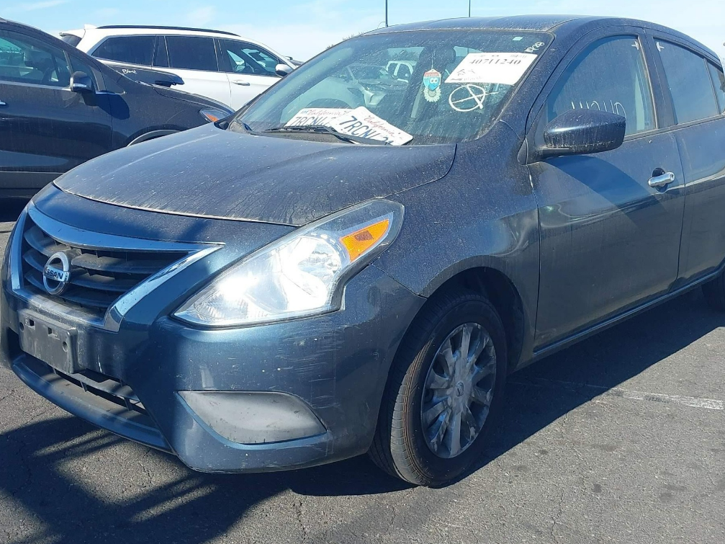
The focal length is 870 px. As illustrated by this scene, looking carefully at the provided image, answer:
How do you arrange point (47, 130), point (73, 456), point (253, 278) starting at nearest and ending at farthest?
point (253, 278) → point (73, 456) → point (47, 130)

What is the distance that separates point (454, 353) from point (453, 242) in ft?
1.37

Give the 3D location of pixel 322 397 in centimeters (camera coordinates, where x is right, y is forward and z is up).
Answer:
(-12, 272, -39)

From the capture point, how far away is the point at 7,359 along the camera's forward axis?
338cm

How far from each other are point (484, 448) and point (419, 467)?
1.58ft

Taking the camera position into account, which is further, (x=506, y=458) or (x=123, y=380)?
(x=506, y=458)

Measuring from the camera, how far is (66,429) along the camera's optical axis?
3647 mm

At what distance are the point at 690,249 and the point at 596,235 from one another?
1.10 meters

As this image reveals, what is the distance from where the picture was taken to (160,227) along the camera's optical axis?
2.89m

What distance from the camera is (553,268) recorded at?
11.5 feet

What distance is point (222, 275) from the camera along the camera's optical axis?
2.70 metres

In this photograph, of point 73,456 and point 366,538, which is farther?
point 73,456

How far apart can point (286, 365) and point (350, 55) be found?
2223mm

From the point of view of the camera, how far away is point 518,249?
10.8 ft

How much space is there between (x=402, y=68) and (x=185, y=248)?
1657 mm

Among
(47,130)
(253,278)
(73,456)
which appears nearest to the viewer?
(253,278)

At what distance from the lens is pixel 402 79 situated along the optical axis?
3935 millimetres

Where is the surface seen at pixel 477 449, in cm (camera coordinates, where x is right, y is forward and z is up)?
(44, 333, -68)

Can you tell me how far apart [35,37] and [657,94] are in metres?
5.46

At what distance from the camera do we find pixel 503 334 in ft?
10.9

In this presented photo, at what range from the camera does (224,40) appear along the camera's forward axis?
11689 millimetres

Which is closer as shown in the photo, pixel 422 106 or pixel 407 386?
pixel 407 386

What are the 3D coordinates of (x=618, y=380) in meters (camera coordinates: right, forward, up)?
(1.28, 4.31, -0.54)
